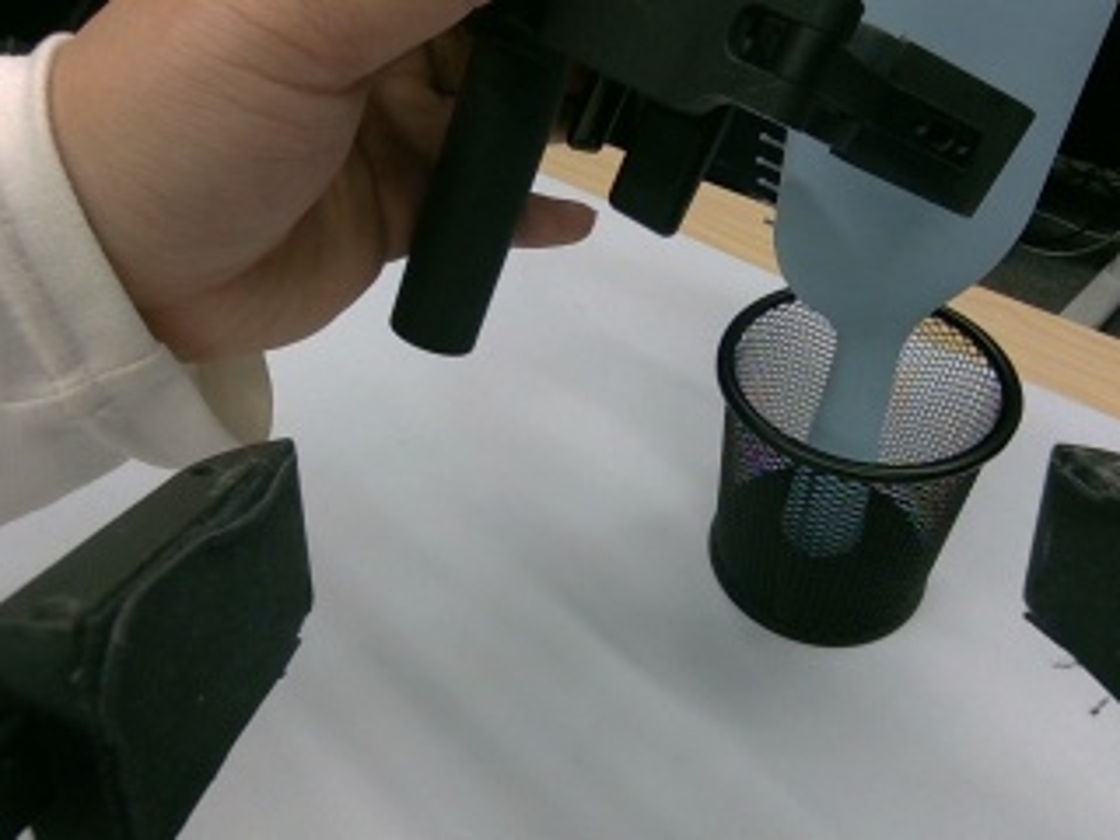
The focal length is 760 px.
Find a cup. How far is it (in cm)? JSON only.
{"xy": [831, 526], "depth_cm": 22.8}
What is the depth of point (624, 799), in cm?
23.8
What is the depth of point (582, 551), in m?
0.31
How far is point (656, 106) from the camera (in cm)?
17.6
